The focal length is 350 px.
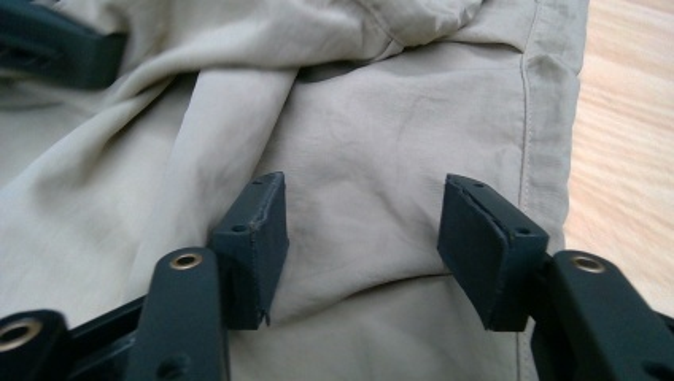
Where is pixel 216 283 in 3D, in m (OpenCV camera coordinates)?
(-0.021, 0.016, 0.060)

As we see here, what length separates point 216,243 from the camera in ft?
0.23

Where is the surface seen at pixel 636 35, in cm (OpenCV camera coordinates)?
(14.3, -7.4, 16.4)

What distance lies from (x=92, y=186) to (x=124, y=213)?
0.01 m

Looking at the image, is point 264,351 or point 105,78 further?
point 105,78

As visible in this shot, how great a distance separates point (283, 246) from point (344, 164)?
0.03m

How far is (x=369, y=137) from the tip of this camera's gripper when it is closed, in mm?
24

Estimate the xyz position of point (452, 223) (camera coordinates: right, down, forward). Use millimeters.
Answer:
(30, 8, 89)

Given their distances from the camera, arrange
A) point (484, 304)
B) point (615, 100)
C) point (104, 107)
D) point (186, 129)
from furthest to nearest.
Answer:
point (615, 100) > point (104, 107) > point (186, 129) > point (484, 304)

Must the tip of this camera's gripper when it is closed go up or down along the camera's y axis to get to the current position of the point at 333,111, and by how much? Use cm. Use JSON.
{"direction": "up", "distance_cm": 3.4}

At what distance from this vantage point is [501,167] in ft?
0.35

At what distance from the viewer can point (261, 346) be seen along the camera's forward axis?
8.5 centimetres

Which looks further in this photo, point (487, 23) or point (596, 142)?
point (487, 23)

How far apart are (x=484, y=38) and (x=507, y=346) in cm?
12.5

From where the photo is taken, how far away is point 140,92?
0.13 m

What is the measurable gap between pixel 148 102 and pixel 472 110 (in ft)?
0.39

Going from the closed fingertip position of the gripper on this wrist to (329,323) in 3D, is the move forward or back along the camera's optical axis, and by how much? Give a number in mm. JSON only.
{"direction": "back", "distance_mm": 25}

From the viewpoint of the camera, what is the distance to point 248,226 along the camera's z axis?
0.07 m

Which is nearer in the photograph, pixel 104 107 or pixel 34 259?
pixel 34 259

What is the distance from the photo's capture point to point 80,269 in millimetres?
93

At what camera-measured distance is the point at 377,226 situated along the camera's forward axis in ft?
0.32

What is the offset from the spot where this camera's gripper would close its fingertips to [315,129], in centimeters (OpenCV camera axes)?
(-1.6, -2.7, 0.6)

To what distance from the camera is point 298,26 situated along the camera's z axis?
133mm

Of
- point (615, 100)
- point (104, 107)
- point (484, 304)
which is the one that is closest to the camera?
point (484, 304)

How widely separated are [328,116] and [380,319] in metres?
0.07

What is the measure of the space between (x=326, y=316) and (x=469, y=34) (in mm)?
132

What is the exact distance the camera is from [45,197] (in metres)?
0.10
